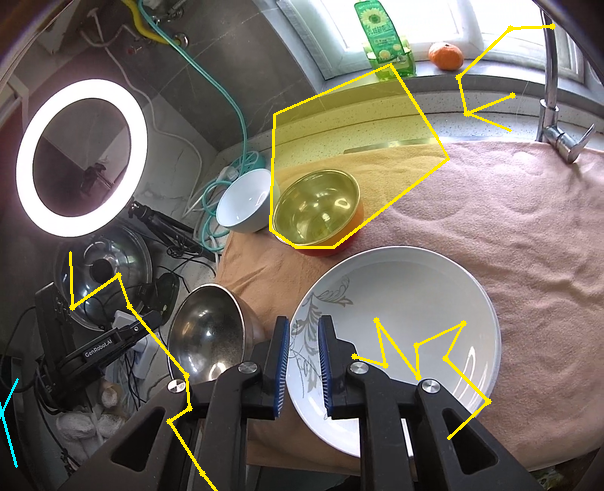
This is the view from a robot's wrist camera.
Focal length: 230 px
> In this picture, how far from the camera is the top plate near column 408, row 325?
19.8 centimetres
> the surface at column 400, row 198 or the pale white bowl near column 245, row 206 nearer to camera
The surface at column 400, row 198
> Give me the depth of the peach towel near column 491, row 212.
20.0 centimetres
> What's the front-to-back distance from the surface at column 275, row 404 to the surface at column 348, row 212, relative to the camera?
20.8 centimetres
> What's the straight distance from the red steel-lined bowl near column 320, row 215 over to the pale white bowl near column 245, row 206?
14.2 centimetres
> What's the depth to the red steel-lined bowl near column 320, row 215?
29.2 centimetres
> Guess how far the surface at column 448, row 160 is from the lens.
26.0 centimetres
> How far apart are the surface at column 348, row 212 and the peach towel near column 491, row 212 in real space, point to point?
17.7 centimetres
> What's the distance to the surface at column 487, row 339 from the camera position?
12.9 centimetres
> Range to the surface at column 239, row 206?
36.6 centimetres
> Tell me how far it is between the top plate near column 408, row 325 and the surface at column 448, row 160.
23.9 centimetres
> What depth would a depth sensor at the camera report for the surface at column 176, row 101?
44.0 centimetres
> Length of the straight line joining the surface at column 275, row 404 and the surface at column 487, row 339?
16.2 centimetres
